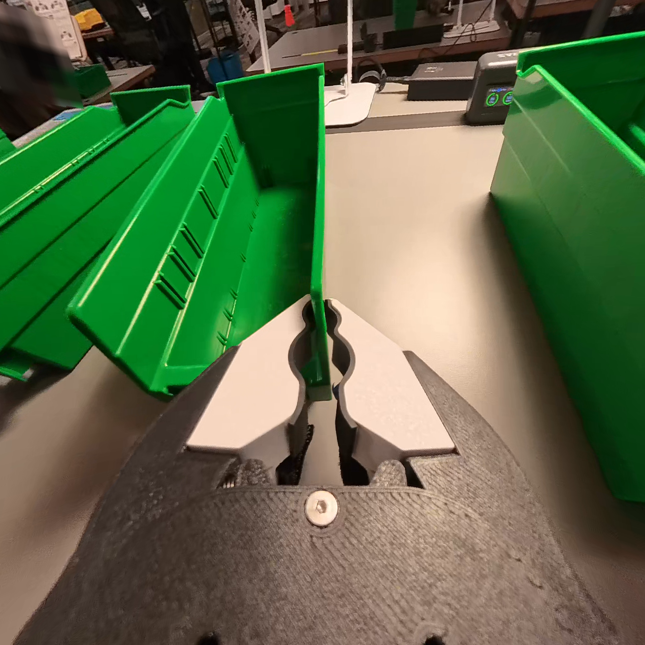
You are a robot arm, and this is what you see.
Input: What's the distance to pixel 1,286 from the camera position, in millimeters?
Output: 167
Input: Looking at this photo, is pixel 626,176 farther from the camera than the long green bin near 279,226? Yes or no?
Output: no
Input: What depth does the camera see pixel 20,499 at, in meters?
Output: 0.170
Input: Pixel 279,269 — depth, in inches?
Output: 9.8
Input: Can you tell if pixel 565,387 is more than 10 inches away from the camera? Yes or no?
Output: no
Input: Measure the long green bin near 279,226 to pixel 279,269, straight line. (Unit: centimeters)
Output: 6.1
